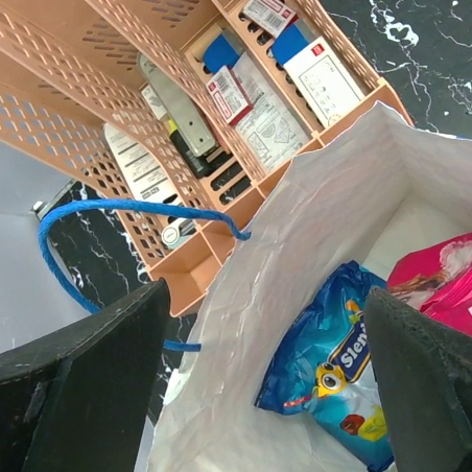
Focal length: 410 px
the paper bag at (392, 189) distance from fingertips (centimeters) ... 26.9
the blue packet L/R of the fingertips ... right
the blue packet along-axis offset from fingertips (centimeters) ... 8.2
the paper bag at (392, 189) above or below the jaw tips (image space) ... above
